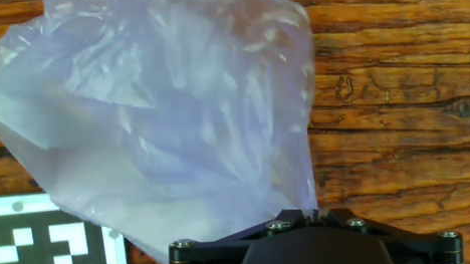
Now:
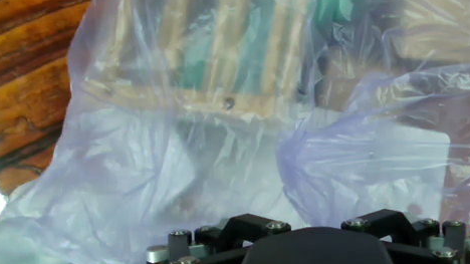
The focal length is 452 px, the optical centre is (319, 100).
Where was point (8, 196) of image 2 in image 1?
out of view
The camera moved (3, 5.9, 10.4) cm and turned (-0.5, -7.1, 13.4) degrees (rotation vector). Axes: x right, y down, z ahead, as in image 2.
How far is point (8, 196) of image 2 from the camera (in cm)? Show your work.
In image 1: out of view, so can't triangulate
Depth by eye ~ 38.0 cm
